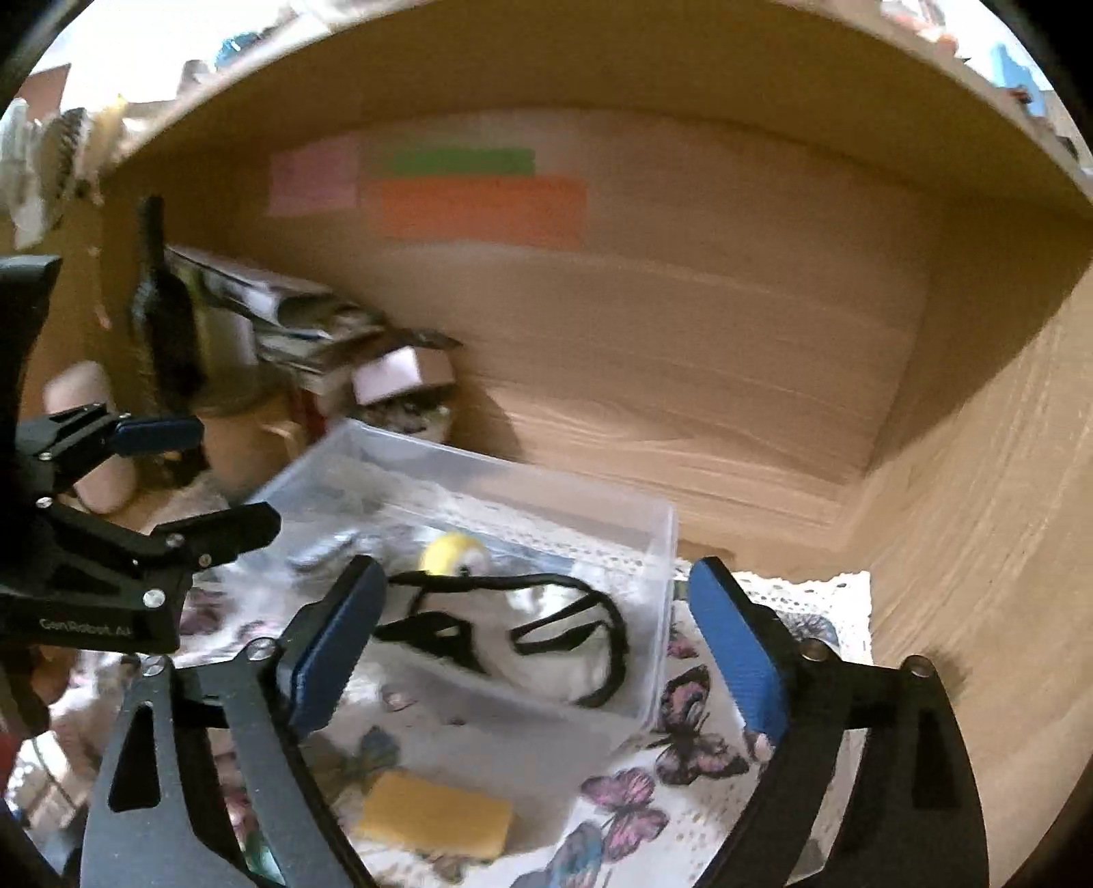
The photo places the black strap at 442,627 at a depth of 23 cm.
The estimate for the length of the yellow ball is 4 cm.
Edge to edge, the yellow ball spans 3 cm.
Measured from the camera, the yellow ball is 25 cm away.
